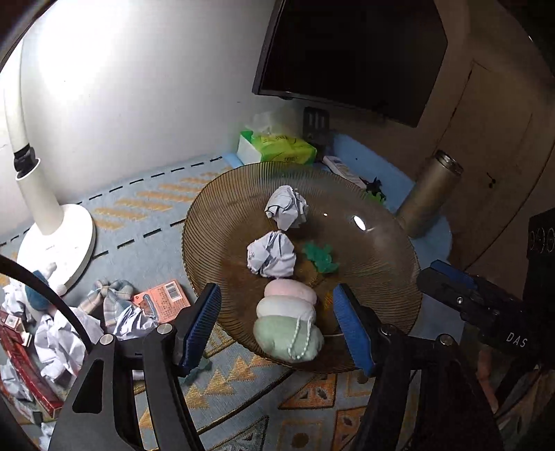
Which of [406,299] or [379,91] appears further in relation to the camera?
[379,91]

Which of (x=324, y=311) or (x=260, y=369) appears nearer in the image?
(x=260, y=369)

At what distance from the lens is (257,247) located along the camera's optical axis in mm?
223

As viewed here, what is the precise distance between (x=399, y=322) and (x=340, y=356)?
7.3 centimetres

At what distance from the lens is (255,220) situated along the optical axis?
28.8 centimetres

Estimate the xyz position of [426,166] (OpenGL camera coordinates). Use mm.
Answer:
(278, 119, -306)

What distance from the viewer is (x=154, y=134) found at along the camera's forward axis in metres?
0.285

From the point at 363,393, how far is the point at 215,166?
421 millimetres

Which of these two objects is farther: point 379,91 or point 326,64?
point 379,91

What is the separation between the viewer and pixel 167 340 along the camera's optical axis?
0.066m

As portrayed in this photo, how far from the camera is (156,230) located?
252 millimetres

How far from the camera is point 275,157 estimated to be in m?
0.362

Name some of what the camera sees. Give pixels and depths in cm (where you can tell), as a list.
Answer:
- crumpled paper ball (272, 255): 22.1 cm
- green crumpled scrap (319, 256): 27.0 cm
- green tissue pack (277, 149): 36.1 cm
- wide amber glass bowl (215, 222)
- white lamp (52, 226)
- metal flask (430, 194): 30.7 cm

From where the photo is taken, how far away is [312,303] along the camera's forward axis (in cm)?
20.1

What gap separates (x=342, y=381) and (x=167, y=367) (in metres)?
0.201

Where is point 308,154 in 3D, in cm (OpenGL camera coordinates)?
(6.5, 15.3, -40.1)

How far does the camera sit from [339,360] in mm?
147

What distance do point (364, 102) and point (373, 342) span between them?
510mm
